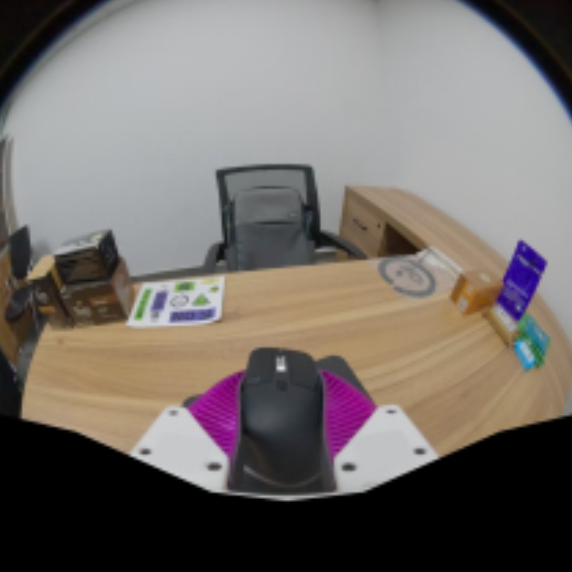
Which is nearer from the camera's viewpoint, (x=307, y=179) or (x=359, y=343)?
(x=359, y=343)

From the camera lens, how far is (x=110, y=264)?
1.149ft

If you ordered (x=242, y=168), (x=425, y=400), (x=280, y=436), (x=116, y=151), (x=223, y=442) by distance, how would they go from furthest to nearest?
(x=116, y=151), (x=242, y=168), (x=425, y=400), (x=280, y=436), (x=223, y=442)

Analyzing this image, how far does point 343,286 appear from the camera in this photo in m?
0.51

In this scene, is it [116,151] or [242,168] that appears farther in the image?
[116,151]

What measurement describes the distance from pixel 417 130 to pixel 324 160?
2.226ft

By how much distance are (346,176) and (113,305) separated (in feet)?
5.27

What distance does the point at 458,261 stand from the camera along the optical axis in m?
0.63

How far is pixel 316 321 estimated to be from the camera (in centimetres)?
42.7

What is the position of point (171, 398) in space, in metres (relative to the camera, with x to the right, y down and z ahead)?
(-0.166, 0.162, 0.288)

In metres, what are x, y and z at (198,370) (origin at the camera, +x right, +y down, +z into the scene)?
(-0.133, 0.129, 0.332)

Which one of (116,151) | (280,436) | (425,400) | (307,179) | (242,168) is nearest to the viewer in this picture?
(280,436)

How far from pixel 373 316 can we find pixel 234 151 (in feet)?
4.38

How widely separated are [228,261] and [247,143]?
90.1 cm

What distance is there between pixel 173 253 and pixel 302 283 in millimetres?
1401

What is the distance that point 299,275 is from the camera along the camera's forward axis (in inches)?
21.27

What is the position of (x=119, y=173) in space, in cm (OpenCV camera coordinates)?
(-111.2, -74.1, 115.8)

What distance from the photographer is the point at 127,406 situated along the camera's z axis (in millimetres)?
261

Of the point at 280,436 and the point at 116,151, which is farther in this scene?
the point at 116,151

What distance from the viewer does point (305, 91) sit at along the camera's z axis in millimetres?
1121

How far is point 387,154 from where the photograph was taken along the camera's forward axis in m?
1.47

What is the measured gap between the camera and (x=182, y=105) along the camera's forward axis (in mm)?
1020

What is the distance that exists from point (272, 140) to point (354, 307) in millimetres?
1293
